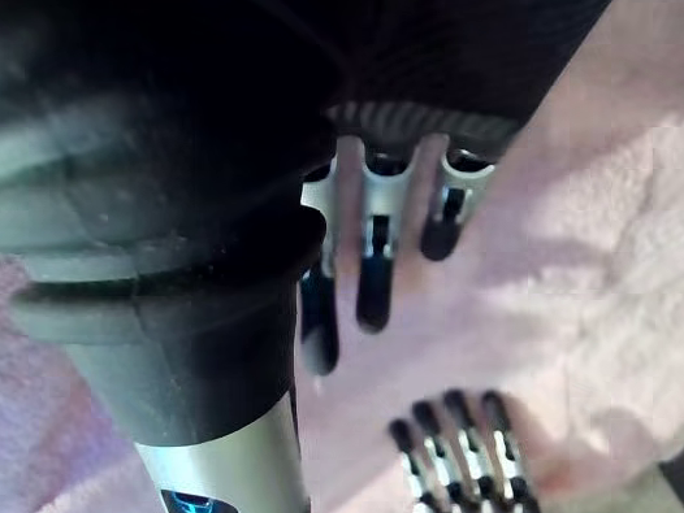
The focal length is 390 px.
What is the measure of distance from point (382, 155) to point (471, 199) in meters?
0.04

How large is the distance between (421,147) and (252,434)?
0.328 feet

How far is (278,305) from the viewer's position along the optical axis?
0.199 ft

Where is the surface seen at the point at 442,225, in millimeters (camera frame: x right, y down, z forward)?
(36, -10, 138)

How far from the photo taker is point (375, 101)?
0.248ft

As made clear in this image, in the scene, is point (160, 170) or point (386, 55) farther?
point (386, 55)

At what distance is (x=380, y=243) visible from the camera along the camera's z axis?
0.13m

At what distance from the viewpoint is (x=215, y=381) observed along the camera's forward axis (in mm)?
59

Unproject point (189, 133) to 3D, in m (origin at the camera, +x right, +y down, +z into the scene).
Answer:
(-0.016, -0.013, 0.044)

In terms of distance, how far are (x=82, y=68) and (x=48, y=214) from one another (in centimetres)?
1.7

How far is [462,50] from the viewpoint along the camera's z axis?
0.07 meters

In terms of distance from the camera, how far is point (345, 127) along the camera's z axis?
0.280ft

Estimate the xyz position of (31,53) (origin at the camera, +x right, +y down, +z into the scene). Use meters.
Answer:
(-0.027, -0.018, 0.036)

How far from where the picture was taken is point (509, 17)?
59 millimetres

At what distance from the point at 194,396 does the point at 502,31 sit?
0.239ft

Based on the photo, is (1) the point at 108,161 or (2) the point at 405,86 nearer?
(1) the point at 108,161

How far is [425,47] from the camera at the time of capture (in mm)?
64

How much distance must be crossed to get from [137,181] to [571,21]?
65mm

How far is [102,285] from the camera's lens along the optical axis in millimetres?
51

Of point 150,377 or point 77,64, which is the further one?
point 150,377

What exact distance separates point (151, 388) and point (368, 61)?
0.06 meters
